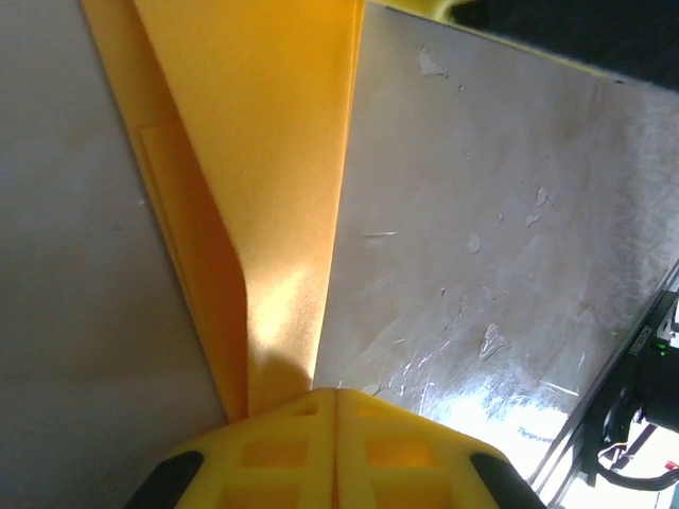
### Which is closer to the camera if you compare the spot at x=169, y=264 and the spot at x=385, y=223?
the spot at x=169, y=264

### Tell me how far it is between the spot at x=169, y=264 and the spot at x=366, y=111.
5.0 cm

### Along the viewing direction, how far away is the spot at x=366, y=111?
8.7 cm

